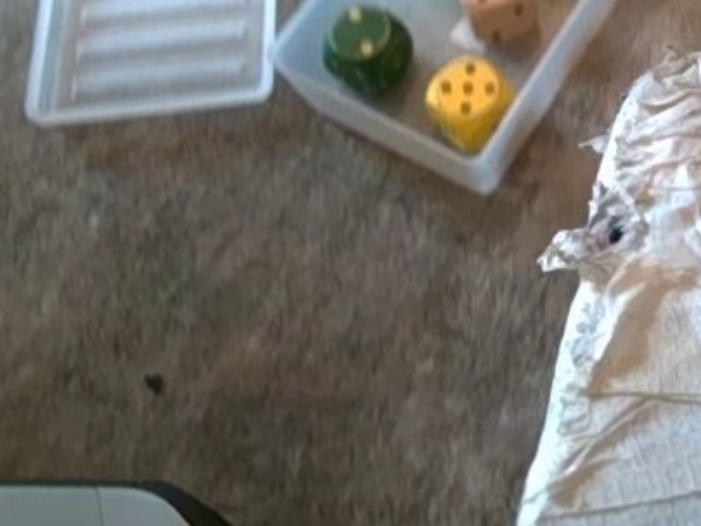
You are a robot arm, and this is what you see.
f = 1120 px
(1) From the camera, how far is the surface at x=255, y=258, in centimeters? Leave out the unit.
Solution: 86.1
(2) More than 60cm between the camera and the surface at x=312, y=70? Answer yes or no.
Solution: yes
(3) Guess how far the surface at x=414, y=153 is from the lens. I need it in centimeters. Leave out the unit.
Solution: 84.5
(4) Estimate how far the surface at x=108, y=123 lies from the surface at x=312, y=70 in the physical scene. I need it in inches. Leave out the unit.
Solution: 6.4
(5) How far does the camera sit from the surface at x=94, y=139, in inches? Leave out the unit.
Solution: 36.7
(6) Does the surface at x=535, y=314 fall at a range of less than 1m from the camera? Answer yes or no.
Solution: yes
